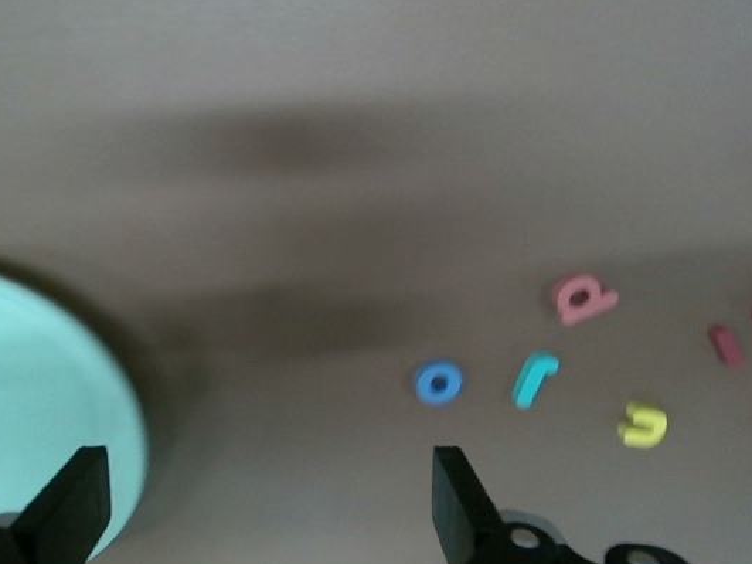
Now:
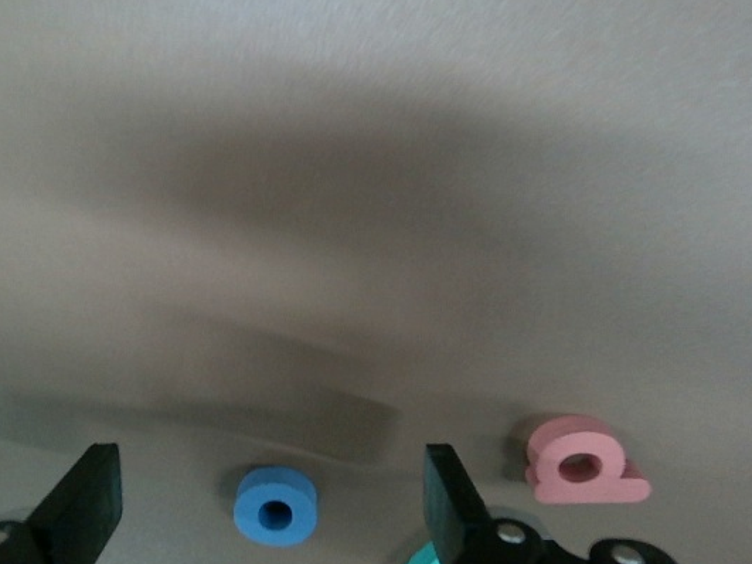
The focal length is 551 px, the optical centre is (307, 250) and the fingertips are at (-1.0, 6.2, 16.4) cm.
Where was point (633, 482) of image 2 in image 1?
[608, 294]
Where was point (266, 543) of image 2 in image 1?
[436, 402]
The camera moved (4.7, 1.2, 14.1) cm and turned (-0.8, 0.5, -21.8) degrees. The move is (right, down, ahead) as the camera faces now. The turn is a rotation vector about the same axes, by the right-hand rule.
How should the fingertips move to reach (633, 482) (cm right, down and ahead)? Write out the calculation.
Match in image 1: (608, 294)
Lens distortion: small
Without the rotation = (608, 294) rotated by (0.8, -0.5, 21.8) degrees = (565, 393)
Parallax in y = 393 − 482 = -89 px
Pixels from centre = 393 − 250 = 143 px
Depth = (focal length × move down − pixels from centre × move ahead) / parallax = (551 × 1.2 − 143 × 14.1) / (-89) = (661.2 − 2016.3) / (-89) = -1355.1 / (-89) = 15.2 cm
Right of the camera ≈ 9.1 cm
Down from the camera ≈ 6.5 cm
Offset = (right, down, depth) − fingertips = (9.1, 6.5, 15.2) − (-1.0, 6.2, 16.4) = (10.1, 0.3, -1.2) cm
Between the fingers? no
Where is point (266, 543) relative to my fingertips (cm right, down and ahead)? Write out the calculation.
Match in image 1: (436, 402)
Lens distortion: small
Without the rotation = (436, 402) rotated by (0.8, -0.5, 21.8) degrees = (367, 430)
Parallax in y = 430 − 543 = -113 px
Pixels from centre = 430 − 250 = 180 px
Depth = (focal length × move down − pixels from centre × move ahead) / parallax = (551 × 1.2 − 180 × 14.1) / (-113) = (661.2 − 2538) / (-113) = -1876.8 / (-113) = 16.6 cm
Right of the camera = (x − centre x) × depth / focal length = (266 − 307) × 16.6 / 551 = -1.2 cm
Down from the camera = (y − centre y) × depth / focal length = (543 − 250) × 16.6 / 551 = 8.8 cm
Offset = (right, down, depth) − fingertips = (-1.2, 8.8, 16.6) − (-1.0, 6.2, 16.4) = (-0.2, 2.6, 0.2) cm
Between the fingers? no
